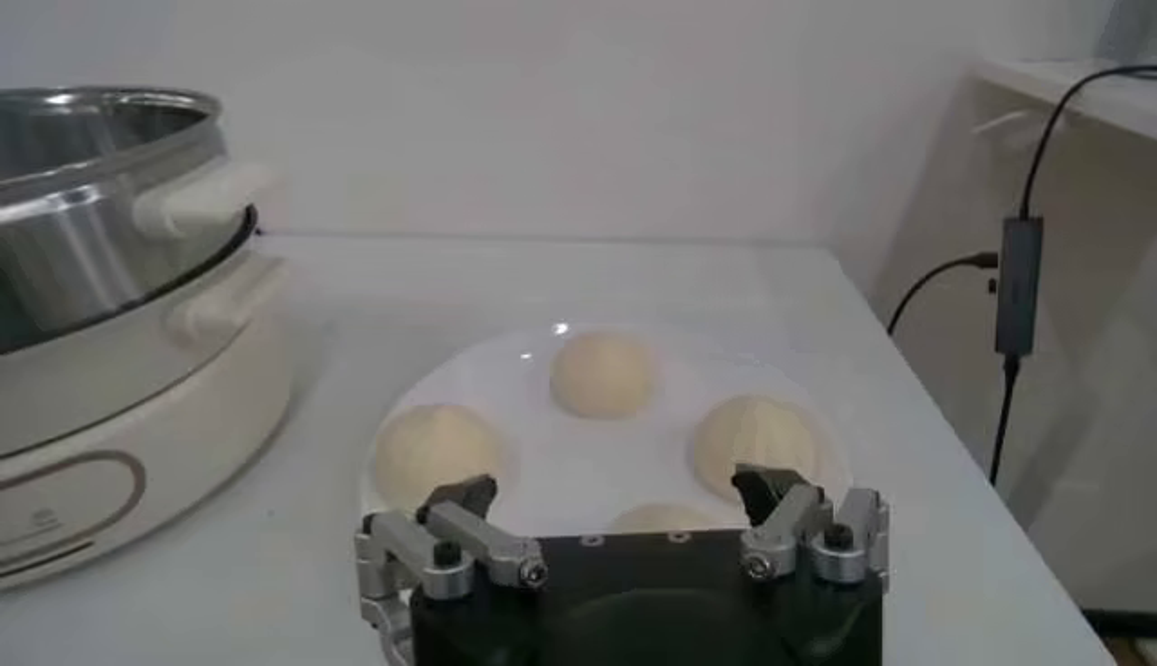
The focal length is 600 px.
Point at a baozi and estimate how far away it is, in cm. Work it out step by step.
Location: (606, 375)
Endpoints: (550, 375), (655, 375)
Size in the image = 655 - 550 = 105 px
True size ≈ 8.6 cm
Distance from the camera = focal length * true size / size in the image = 600 * 8.6 / 105 = 49.1 cm
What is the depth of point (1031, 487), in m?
0.73
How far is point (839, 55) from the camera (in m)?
0.61
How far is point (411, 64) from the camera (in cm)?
63.8
